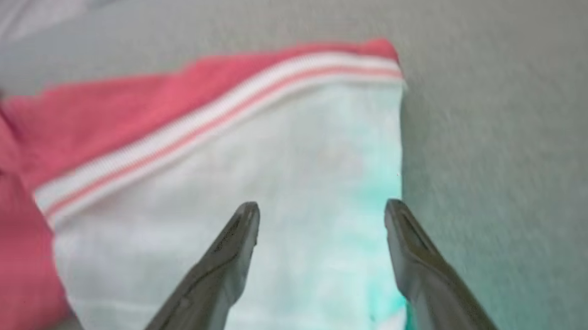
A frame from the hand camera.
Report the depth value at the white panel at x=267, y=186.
It's 13.1 centimeters away.
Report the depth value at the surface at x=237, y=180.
It's 13.3 centimeters away.
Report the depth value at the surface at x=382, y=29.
It's 19.4 centimeters away.
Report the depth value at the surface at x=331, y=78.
It's 13.2 centimeters away.
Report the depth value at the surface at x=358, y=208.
It's 12.1 centimeters away.
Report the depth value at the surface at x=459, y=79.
It's 15.9 centimeters away.
